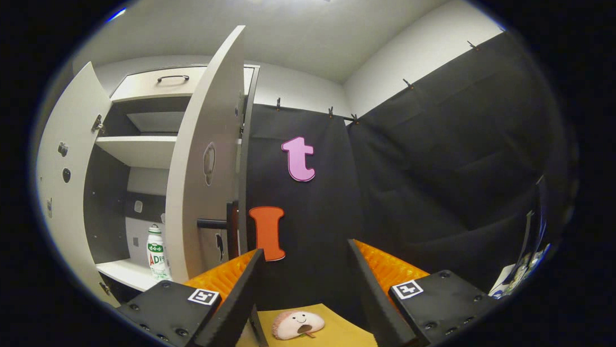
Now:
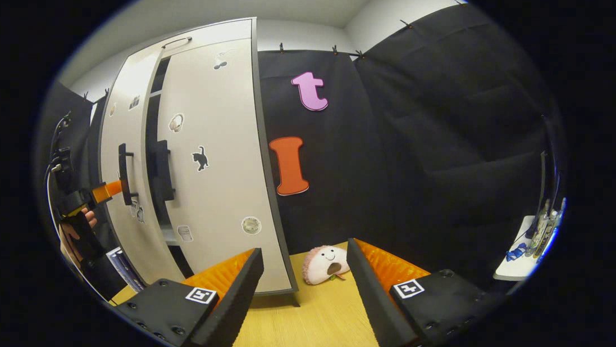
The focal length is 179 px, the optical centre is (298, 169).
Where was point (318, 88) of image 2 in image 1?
[307, 156]
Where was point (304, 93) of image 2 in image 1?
[293, 160]
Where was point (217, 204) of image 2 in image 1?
hidden
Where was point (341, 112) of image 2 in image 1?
[326, 184]
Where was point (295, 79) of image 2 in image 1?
[285, 143]
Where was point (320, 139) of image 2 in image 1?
[302, 211]
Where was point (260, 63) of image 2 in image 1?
[253, 119]
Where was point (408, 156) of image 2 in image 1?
[391, 230]
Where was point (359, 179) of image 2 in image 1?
[338, 252]
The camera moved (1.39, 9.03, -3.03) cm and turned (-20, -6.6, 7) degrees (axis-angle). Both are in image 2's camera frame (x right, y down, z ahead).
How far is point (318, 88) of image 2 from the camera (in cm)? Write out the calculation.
In image 1: (307, 156)
Lens distortion: too large to triangulate
Depth ≈ 92.0 cm
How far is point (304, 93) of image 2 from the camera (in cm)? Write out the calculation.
In image 1: (293, 160)
Lens distortion: too large to triangulate
Depth ≈ 89.2 cm
